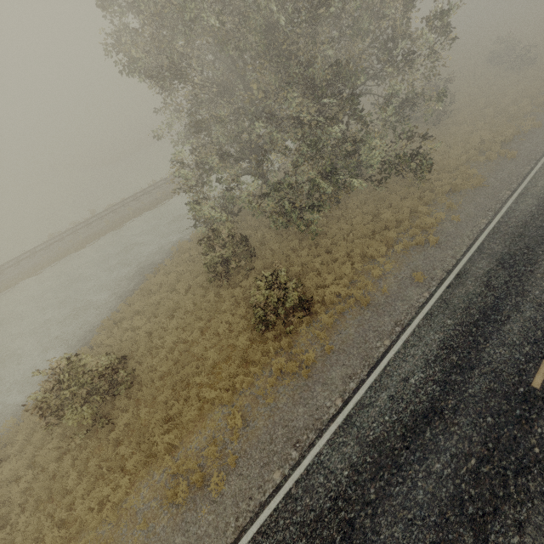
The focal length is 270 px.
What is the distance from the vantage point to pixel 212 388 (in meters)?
11.3

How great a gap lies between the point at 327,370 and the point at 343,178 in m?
8.32

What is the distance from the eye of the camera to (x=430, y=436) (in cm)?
776

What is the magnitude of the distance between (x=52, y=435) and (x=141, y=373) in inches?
137

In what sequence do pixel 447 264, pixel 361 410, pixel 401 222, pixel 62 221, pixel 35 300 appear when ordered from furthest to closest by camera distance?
pixel 62 221, pixel 35 300, pixel 401 222, pixel 447 264, pixel 361 410

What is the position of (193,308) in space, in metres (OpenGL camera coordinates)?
(-4.41, -2.07, -15.26)

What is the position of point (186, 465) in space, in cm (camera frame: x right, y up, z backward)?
(-288, -652, -917)

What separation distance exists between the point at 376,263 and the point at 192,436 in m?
11.1

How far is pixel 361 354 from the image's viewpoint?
411 inches

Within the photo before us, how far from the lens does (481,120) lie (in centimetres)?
2214

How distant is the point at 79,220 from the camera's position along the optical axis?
3356 centimetres

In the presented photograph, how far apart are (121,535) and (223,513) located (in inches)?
132

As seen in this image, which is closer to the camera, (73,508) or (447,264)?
(73,508)

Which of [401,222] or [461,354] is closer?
[461,354]

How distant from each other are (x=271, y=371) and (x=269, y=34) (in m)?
13.1

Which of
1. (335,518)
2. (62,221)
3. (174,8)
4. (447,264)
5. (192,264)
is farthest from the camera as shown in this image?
(62,221)

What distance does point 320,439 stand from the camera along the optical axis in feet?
28.1

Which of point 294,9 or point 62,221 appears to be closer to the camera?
point 294,9

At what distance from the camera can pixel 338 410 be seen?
360 inches

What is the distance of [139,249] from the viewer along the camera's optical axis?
23.0 meters
